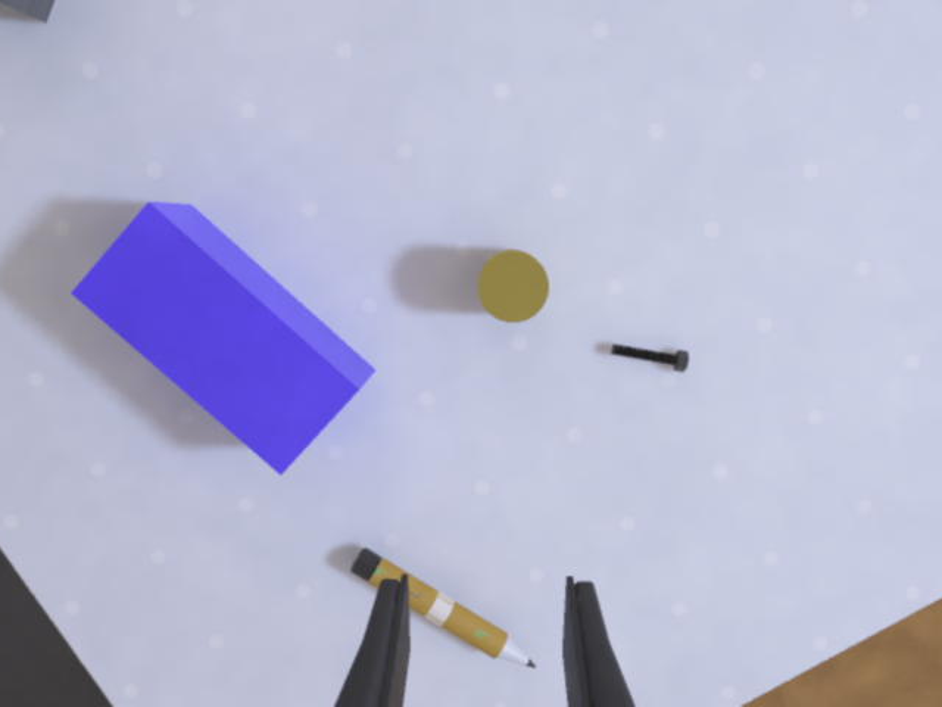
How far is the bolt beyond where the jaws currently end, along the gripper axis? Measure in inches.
9.2 inches.

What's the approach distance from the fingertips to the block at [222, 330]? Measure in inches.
8.0 inches.

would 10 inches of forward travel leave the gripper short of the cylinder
No.

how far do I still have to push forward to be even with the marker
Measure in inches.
8.0 inches.

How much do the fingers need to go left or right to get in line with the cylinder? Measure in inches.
Right: 0.3 inches.

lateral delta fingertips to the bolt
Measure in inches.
Right: 2.6 inches.

